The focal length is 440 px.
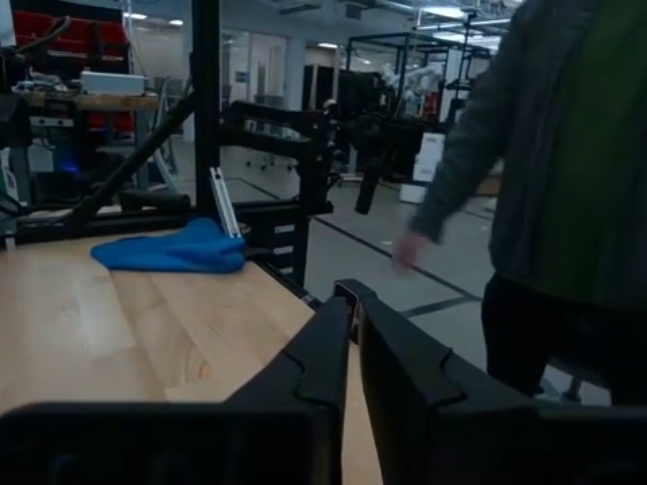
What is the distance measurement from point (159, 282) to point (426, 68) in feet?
15.954

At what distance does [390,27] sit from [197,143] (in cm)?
485.1

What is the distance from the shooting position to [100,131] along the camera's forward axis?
262.3cm

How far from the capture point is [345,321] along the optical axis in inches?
3.59

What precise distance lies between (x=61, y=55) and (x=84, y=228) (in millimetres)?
3208

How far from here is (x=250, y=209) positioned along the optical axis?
0.873 metres

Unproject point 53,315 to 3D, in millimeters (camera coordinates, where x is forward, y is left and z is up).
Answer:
(463, 291, -79)

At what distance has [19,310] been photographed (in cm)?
47.0

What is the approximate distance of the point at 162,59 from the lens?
393.7 cm

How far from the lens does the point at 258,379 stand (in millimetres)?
66

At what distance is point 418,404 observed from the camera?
0.066m

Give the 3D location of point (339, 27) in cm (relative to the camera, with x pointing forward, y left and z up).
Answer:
(490.5, -17.3, 241.2)

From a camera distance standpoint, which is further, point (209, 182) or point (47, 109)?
point (209, 182)

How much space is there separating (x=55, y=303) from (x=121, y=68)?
12.037ft

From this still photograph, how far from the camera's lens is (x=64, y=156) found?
2.757 meters

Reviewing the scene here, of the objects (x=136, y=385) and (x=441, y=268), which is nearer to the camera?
(x=136, y=385)

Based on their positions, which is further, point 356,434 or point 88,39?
point 88,39

